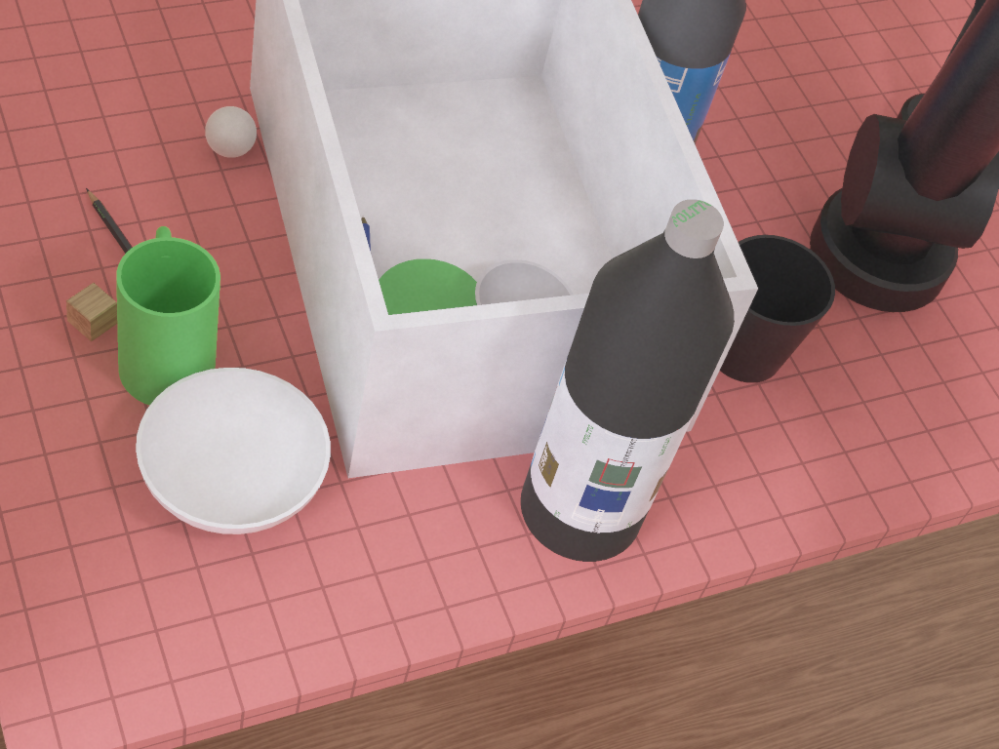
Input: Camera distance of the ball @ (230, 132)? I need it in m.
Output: ~1.3 m.
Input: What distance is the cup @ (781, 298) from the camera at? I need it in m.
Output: ~1.3 m.
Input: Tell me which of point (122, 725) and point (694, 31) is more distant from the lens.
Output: Point (694, 31).
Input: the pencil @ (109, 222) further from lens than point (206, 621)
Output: Yes.
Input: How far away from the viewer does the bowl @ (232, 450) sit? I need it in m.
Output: ~1.1 m.
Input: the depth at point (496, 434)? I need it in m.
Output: ~1.2 m.
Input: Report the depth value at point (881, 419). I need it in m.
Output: ~1.3 m.
